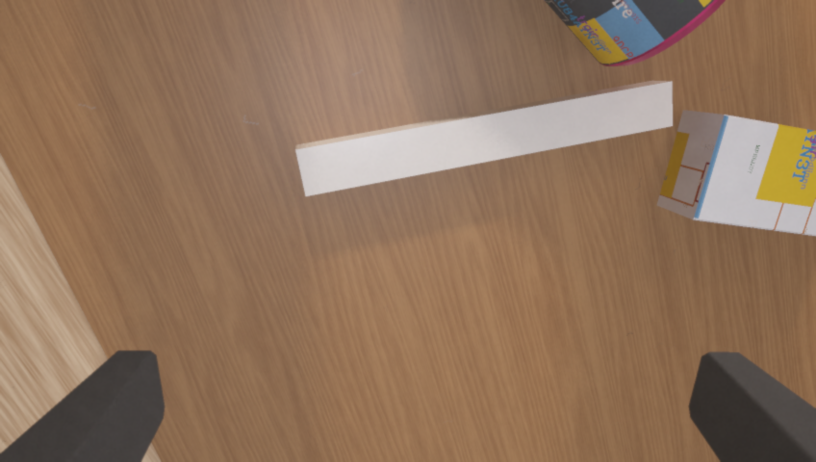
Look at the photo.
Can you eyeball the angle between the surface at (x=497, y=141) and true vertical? 90°
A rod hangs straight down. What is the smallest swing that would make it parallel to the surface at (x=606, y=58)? 3°
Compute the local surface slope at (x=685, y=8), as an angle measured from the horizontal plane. 22°
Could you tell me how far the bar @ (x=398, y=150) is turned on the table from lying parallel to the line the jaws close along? 10°
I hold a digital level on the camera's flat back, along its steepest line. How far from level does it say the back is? 19°
